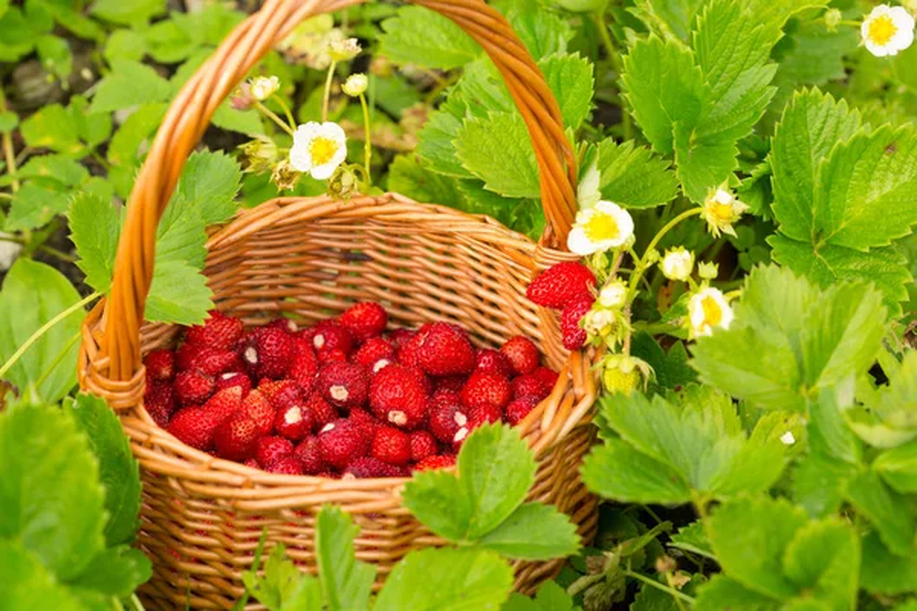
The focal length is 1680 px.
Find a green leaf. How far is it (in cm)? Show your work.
Location: (112, 466)
Edge pixels: (92, 396), (132, 541)
Apparent span = sqrt((132 - 92)**2 + (541 - 396)**2) = 150 px
Physical span ~ 3.8 cm
Distance = focal length * physical span / apparent span = 1680 * 3.8 / 150 = 42.6 cm
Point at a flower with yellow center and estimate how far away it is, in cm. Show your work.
Location: (599, 229)
Edge pixels: (567, 243), (630, 216)
Apparent span = sqrt((630 - 567)**2 + (243 - 216)**2) = 69 px
Physical span ~ 1.9 cm
Distance = focal length * physical span / apparent span = 1680 * 1.9 / 69 = 46.3 cm
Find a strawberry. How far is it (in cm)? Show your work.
Location: (561, 284)
Edge pixels: (526, 295), (593, 275)
Apparent span = sqrt((593 - 526)**2 + (295 - 275)**2) = 70 px
Physical span ~ 2.0 cm
Distance = focal length * physical span / apparent span = 1680 * 2.0 / 70 = 48.0 cm
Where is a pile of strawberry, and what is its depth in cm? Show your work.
Location: (340, 391)
Edge pixels: (144, 397), (554, 385)
Apparent span = sqrt((554 - 144)**2 + (397 - 385)**2) = 410 px
Physical span ~ 12.6 cm
Distance = focal length * physical span / apparent span = 1680 * 12.6 / 410 = 51.6 cm
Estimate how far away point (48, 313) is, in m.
0.564
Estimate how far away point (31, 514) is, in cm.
38.6
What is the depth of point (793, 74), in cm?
60.2
